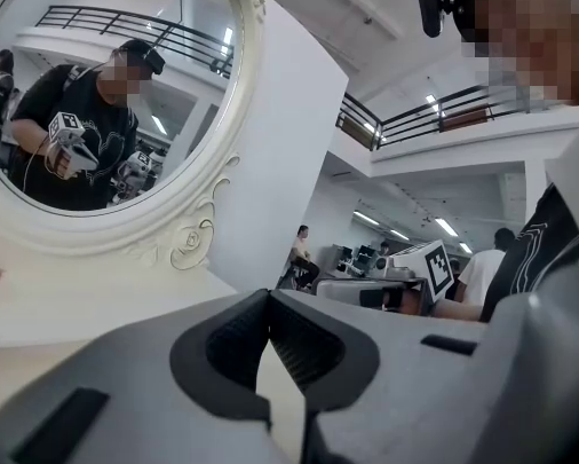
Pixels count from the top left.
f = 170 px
### Find the depth of the spot at (290,170).
0.713 meters

### Find the depth of the spot at (359,285).
0.185 meters

### Find the depth of the spot at (399,173).
2.359 meters

### Find the depth of the spot at (404,147).
2.249 meters

### Find the depth of the spot at (413,115).
2.561 meters

### Find the depth of the spot at (173,336).
0.051 meters

### What's the range from the camera to the spot at (152,240)?
0.269 meters

